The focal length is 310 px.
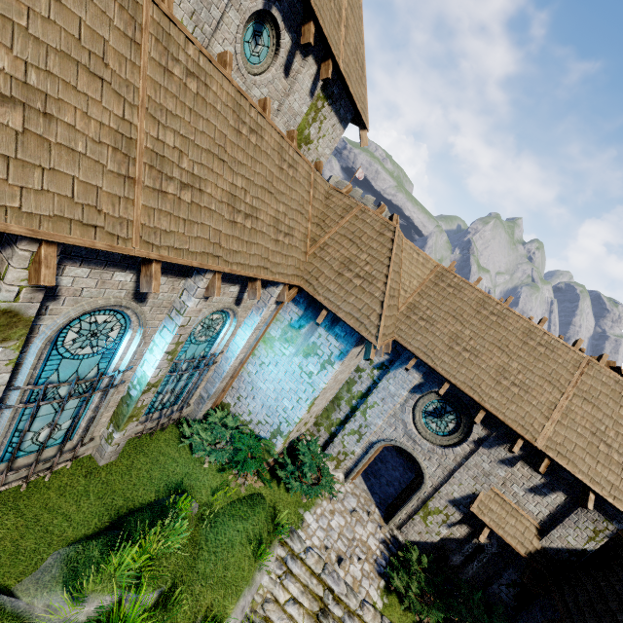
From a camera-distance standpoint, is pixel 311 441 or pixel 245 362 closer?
pixel 245 362

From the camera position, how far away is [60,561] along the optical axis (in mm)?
5797

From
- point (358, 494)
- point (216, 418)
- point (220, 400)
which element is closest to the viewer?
point (216, 418)

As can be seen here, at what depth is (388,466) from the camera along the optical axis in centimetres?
1534

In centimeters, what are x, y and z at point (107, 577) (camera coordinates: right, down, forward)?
(-380, 496, 580)

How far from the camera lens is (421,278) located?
40.4 feet

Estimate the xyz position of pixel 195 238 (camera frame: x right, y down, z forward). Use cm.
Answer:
(-212, -132, 568)

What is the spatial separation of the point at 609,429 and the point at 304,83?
14192 millimetres

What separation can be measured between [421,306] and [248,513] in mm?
8992

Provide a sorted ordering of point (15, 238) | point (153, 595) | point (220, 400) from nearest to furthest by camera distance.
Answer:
point (15, 238) → point (153, 595) → point (220, 400)

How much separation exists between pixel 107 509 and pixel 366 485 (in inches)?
379

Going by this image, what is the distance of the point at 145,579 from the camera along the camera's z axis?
612cm

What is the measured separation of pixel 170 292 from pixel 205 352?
10.4 feet

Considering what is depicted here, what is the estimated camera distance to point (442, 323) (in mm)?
11508

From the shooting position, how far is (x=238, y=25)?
712 cm

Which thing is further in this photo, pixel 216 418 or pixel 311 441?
pixel 311 441

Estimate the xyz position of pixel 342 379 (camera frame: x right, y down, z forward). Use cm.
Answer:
(115, 254, 1171)

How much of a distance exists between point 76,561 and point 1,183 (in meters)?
6.67

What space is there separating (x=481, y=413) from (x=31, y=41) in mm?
12610

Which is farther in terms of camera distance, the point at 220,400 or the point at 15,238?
the point at 220,400

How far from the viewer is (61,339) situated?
5.29 metres

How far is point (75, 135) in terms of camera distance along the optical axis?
380 cm

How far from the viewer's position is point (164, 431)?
9398 millimetres
